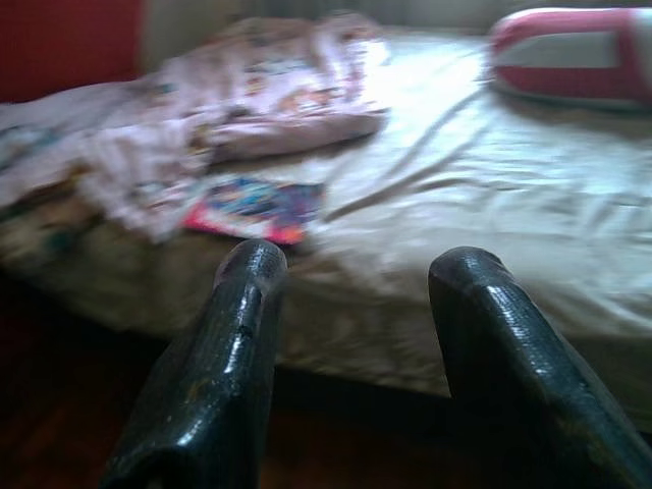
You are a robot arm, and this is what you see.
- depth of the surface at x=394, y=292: 58.4 centimeters
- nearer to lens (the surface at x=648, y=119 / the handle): not in the image
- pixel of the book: x=255, y=209
